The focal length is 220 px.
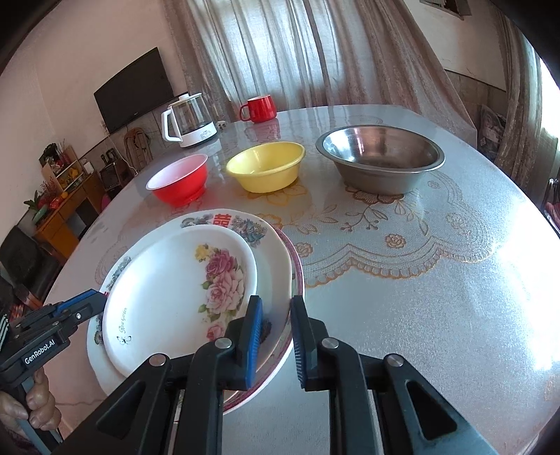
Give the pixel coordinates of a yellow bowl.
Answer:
(266, 166)

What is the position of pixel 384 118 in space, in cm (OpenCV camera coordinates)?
(30.9, -35.5, 47.5)

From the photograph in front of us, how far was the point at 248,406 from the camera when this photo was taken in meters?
0.12

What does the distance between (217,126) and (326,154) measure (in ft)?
2.02

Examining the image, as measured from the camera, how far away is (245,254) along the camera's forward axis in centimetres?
16.1

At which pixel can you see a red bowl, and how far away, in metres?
(179, 184), 0.284 metres

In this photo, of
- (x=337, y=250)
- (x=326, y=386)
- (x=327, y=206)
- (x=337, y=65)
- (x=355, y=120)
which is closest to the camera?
(x=326, y=386)

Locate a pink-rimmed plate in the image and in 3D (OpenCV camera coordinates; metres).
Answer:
[298, 270], at (0.015, 0.017, 0.137)

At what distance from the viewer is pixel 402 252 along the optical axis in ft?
0.58

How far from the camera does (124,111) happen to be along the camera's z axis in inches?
59.97

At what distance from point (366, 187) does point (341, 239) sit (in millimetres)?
85

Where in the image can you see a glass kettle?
(189, 119)

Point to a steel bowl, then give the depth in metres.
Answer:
(380, 158), 0.275 metres

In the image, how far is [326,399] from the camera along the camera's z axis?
0.361ft

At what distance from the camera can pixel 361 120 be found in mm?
476

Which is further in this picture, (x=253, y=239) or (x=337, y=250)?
(x=337, y=250)

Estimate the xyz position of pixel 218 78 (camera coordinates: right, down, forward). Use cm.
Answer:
(-47.5, -140.3, 138.2)

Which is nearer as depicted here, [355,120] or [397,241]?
[397,241]

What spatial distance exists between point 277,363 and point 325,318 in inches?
2.52

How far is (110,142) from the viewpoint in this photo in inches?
69.74

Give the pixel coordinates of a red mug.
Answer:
(257, 109)

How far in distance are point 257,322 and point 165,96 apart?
2257 mm

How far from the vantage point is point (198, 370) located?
0.200ft
